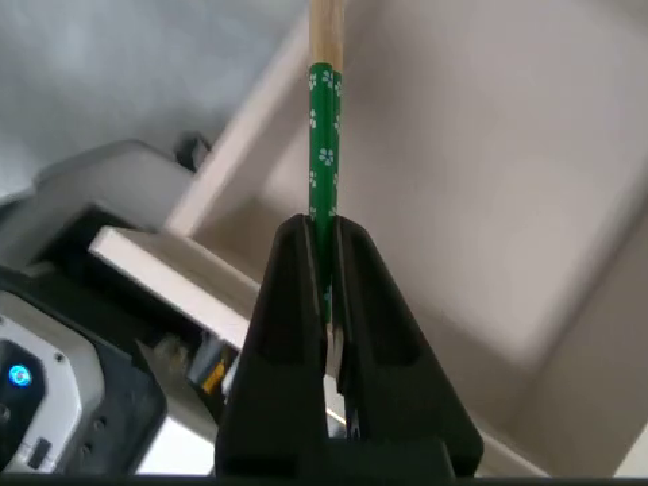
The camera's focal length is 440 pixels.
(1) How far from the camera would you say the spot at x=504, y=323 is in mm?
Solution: approximately 444mm
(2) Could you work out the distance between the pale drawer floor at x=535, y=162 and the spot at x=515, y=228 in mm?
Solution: approximately 70mm
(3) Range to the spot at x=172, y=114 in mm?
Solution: approximately 833mm
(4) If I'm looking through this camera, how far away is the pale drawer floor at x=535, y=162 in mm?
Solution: approximately 458mm
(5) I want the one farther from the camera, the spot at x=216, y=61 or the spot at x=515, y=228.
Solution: the spot at x=216, y=61
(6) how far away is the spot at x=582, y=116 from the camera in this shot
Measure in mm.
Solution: approximately 452mm
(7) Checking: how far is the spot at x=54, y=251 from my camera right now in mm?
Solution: approximately 598mm
